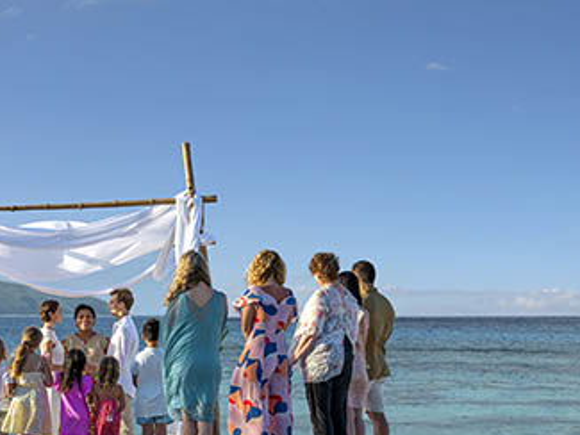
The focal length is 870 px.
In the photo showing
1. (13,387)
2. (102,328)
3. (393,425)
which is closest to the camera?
(13,387)

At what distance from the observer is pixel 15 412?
6.86m

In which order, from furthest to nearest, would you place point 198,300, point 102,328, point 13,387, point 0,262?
point 102,328 > point 0,262 > point 13,387 > point 198,300

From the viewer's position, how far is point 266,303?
224 inches

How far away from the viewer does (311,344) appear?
19.0ft

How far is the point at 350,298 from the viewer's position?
19.6 ft

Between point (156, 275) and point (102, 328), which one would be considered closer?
point (156, 275)

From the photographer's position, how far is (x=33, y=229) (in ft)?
28.0

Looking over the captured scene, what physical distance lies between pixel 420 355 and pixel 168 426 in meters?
30.3

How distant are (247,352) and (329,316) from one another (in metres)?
0.60

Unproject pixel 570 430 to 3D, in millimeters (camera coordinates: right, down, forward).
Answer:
(4624, 3544, 14722)

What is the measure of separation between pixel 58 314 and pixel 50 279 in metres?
1.40

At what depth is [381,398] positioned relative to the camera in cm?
663

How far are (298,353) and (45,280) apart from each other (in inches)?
145

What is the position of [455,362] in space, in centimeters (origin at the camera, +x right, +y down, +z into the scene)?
(600, 531, 3206)

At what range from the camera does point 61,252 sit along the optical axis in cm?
852

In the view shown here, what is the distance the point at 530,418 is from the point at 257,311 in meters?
11.9

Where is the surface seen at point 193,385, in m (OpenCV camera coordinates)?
(-0.63, 1.11, 5.64)

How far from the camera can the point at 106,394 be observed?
7.08 m

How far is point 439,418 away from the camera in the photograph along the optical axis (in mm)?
16540

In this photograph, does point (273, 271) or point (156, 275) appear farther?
point (156, 275)

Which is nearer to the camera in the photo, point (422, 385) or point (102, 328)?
point (422, 385)

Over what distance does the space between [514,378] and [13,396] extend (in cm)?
2016
